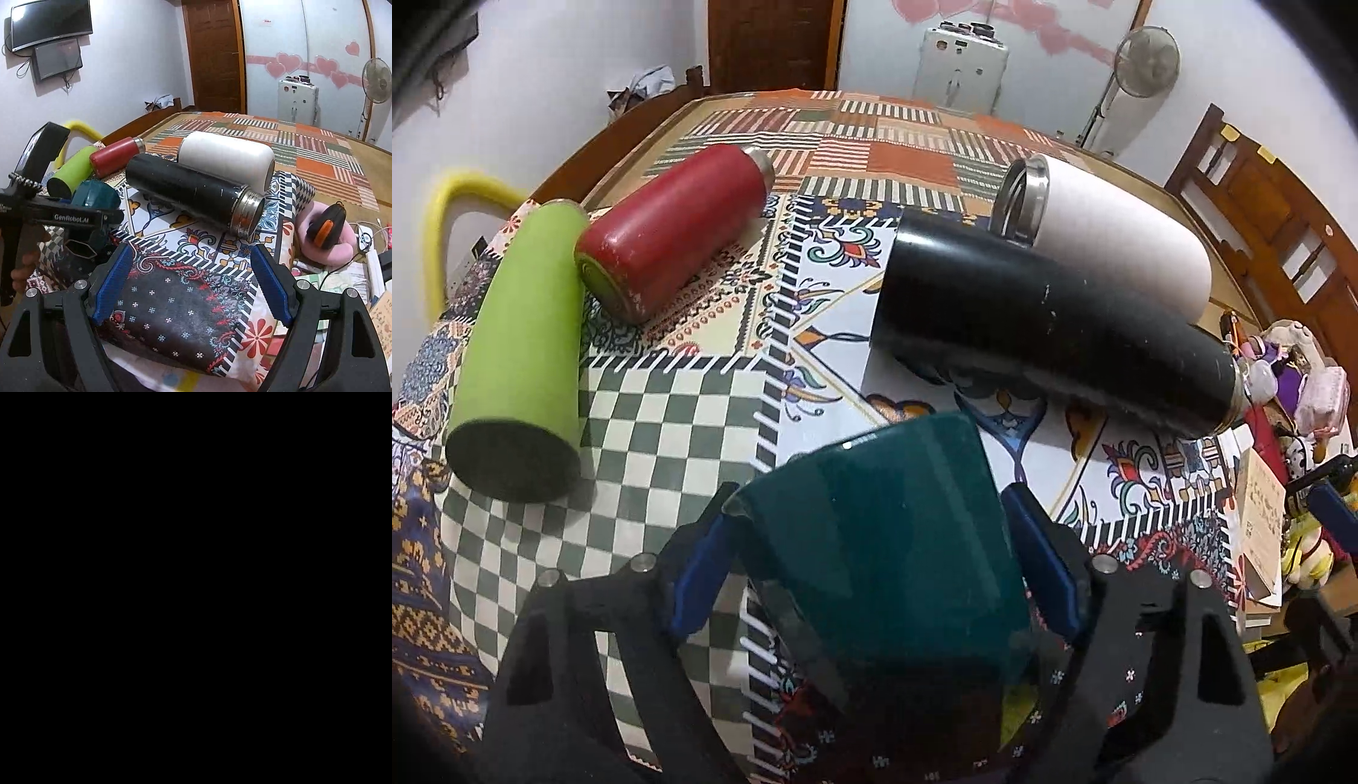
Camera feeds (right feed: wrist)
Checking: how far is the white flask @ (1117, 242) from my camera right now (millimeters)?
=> 146
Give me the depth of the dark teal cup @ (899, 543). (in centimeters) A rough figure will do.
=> 7
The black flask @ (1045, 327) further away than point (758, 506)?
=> Yep
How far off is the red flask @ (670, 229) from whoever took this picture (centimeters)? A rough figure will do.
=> 15
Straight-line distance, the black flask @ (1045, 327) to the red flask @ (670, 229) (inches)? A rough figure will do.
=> 7
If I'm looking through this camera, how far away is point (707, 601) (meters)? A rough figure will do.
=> 0.08
